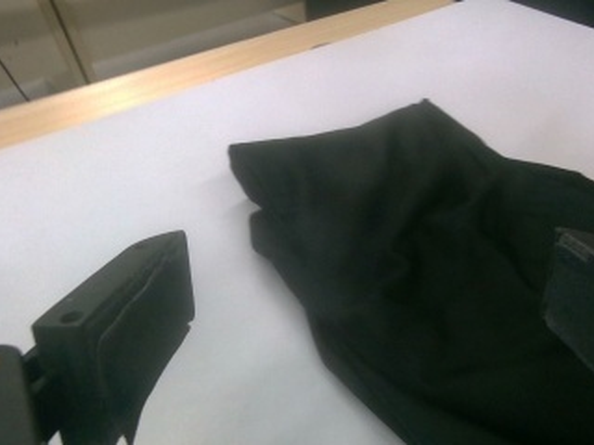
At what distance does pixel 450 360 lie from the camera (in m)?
0.167

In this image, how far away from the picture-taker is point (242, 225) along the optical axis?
23.6cm

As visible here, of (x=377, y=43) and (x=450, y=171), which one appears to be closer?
(x=450, y=171)

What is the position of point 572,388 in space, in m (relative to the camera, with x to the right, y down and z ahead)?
(0.113, 0.069, 0.156)

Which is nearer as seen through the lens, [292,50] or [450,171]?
[450,171]

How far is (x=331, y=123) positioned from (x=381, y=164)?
73 millimetres

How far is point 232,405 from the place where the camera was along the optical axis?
16.7 centimetres

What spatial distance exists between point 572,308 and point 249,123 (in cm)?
26.1

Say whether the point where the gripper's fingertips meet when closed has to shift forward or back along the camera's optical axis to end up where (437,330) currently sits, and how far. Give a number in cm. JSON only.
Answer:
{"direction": "forward", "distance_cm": 6.5}

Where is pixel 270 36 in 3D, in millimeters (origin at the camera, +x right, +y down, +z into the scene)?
(-30, -216, 469)

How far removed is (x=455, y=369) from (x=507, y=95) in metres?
0.265

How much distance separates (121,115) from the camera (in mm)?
316

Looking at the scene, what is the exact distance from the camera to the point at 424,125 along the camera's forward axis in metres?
0.278

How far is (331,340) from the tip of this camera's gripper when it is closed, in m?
0.081

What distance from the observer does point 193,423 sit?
0.162 meters

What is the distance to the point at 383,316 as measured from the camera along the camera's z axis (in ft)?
0.591

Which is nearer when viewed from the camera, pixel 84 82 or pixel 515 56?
pixel 515 56

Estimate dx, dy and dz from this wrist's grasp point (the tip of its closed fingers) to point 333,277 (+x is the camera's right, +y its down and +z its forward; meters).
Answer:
(0.000, 0.020, 0.087)

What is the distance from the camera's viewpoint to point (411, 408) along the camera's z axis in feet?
0.509

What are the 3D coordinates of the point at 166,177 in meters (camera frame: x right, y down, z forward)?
(-0.084, -0.029, 0.266)

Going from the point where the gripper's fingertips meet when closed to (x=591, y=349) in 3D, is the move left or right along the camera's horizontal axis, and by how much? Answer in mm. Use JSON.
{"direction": "right", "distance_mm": 42}

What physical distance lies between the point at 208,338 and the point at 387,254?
0.312 feet

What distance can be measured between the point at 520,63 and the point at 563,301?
1.209 feet

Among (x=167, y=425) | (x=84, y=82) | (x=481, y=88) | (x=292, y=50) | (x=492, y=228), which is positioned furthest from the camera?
(x=84, y=82)

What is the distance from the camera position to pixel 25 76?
121.3 centimetres

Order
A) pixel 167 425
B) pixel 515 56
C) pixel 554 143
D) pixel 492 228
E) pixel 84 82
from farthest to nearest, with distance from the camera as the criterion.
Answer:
pixel 84 82 > pixel 515 56 > pixel 554 143 > pixel 492 228 > pixel 167 425

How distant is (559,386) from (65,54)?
1476 mm
